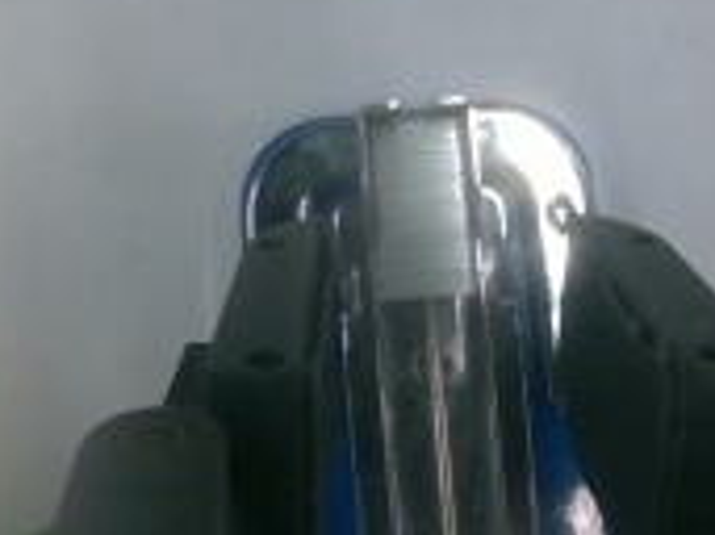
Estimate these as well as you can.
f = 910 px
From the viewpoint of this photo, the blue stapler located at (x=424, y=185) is 0.104 metres away.
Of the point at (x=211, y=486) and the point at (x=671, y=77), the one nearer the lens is the point at (x=211, y=486).
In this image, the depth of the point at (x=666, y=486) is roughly 0.074 metres.
